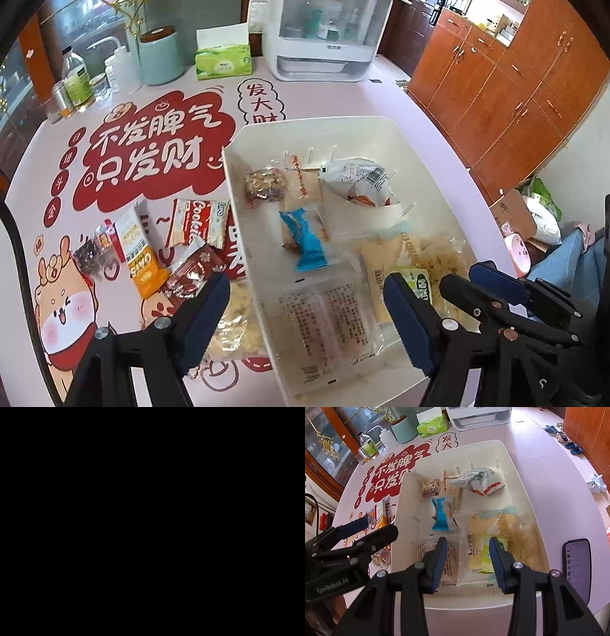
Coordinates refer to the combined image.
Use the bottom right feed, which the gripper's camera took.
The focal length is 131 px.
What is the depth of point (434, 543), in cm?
22.7
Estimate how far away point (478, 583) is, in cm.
19.9
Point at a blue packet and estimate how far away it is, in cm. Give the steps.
Position in the image: (440, 515)
Edges: (445, 497), (445, 531)
Span in the image = 531 - 497 = 34 px
Real span ≈ 7.5 cm
Depth = focal length × real span / span in the image = 131 × 7.5 / 34 = 28.9 cm
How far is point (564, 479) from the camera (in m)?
0.281
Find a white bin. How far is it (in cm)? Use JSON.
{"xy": [501, 445], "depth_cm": 26.4}
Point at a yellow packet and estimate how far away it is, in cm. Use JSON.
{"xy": [489, 528], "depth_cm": 22.9}
